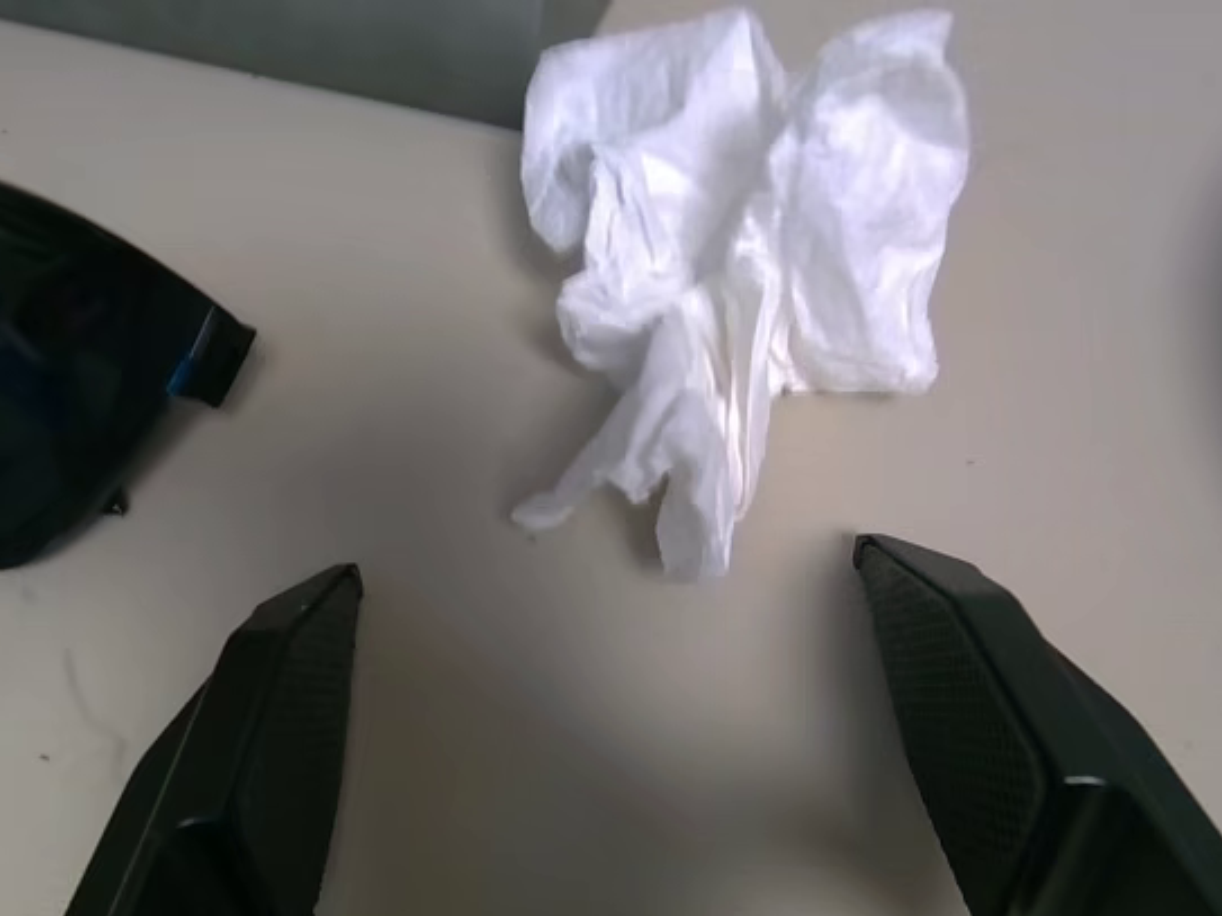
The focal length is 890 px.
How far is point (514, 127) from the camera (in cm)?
16.3
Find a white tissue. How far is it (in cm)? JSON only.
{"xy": [757, 208], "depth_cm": 11.7}
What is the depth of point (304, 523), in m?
0.13
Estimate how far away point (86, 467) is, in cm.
12.0
